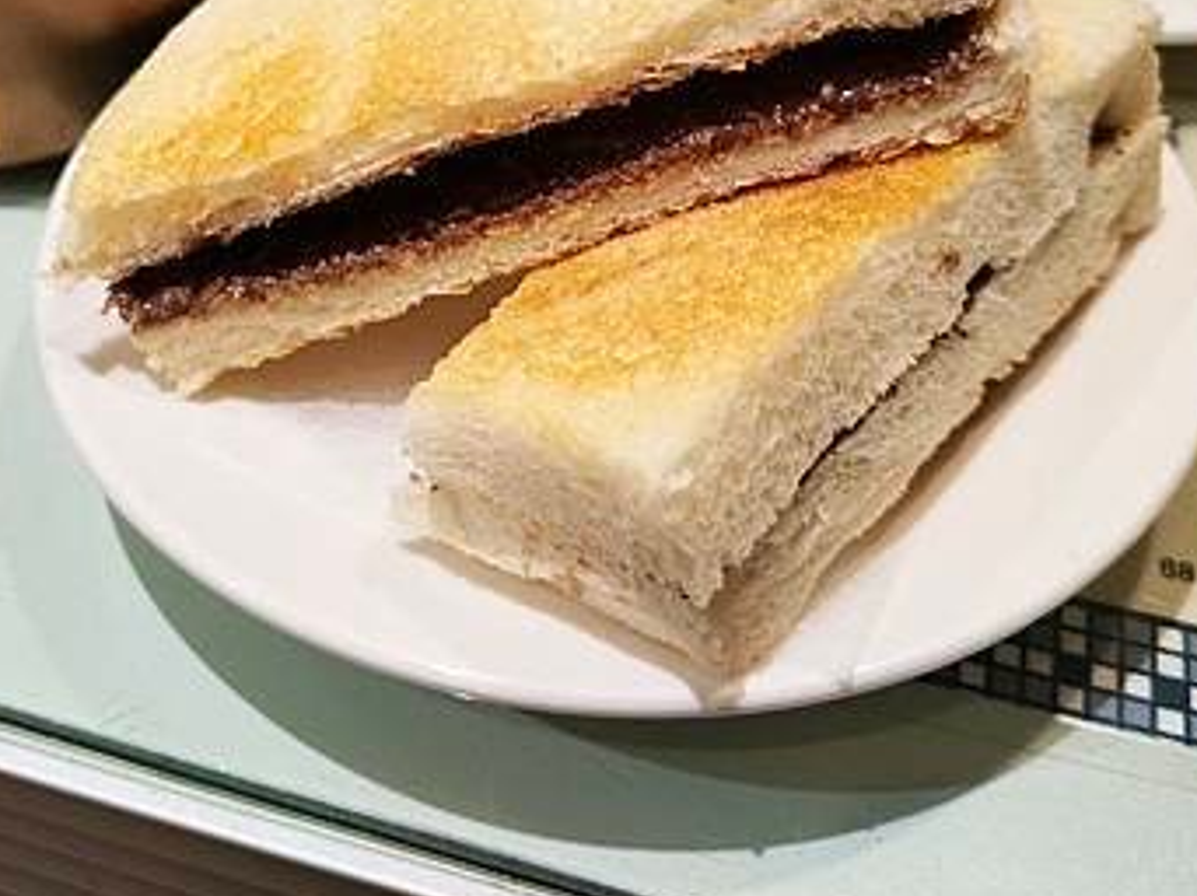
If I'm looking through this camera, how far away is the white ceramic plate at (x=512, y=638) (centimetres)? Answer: 26.1
